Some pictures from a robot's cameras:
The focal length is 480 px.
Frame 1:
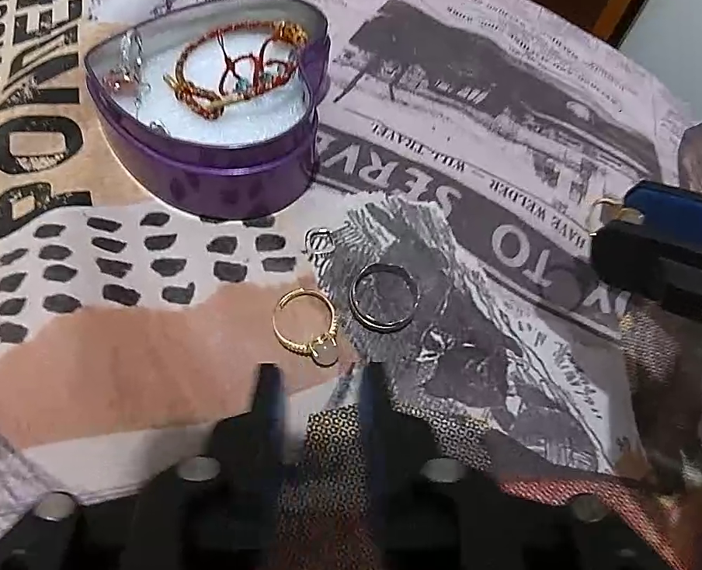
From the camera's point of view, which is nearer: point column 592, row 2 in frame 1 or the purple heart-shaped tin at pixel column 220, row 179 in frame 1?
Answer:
The purple heart-shaped tin at pixel column 220, row 179 in frame 1.
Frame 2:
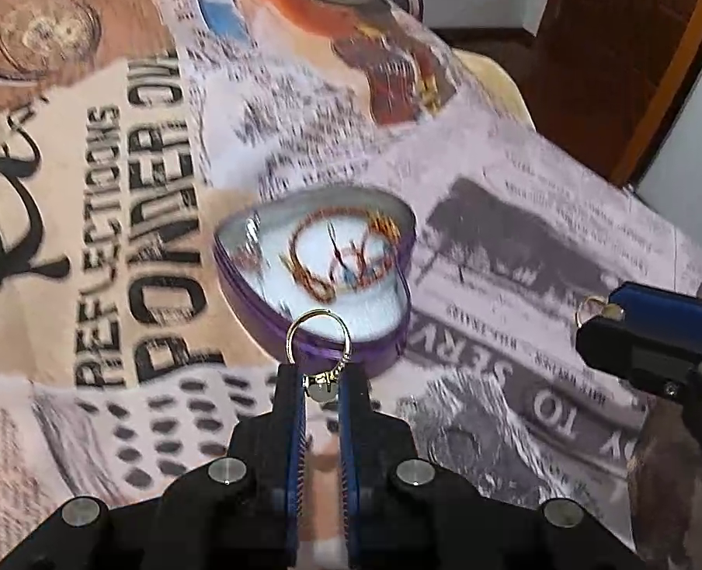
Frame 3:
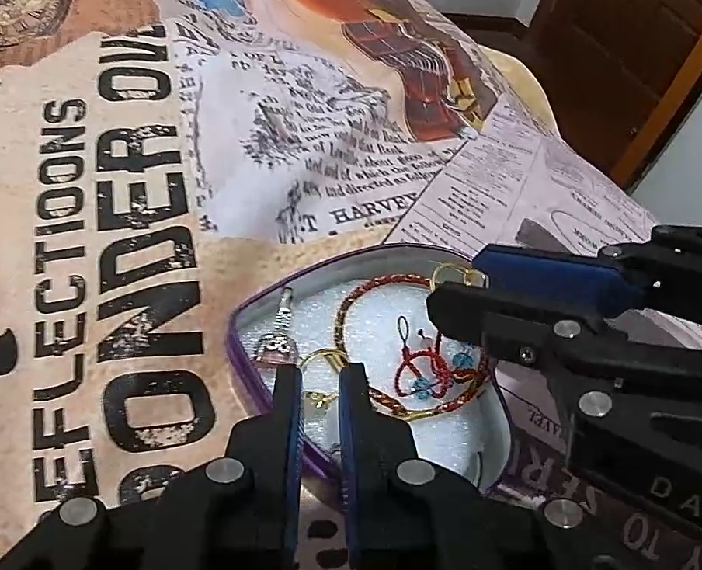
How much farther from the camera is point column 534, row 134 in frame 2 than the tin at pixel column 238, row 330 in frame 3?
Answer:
24.9 centimeters.
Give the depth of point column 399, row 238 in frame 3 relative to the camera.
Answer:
About 22.3 centimeters.
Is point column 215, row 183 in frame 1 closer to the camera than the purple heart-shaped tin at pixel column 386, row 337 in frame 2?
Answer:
Yep.
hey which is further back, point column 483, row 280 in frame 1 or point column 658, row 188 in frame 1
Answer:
Point column 483, row 280 in frame 1.
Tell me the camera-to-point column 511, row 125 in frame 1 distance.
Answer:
About 19.5 centimeters.
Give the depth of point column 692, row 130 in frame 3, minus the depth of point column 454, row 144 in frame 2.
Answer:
57.7 centimeters.
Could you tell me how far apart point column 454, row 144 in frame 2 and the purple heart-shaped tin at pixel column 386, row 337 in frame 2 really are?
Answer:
About 19.8 centimeters.
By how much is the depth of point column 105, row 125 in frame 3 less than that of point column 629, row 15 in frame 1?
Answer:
70.4 centimeters.
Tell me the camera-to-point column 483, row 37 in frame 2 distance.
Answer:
About 189.1 centimeters.
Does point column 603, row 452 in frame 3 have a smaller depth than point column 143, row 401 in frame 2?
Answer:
Yep.
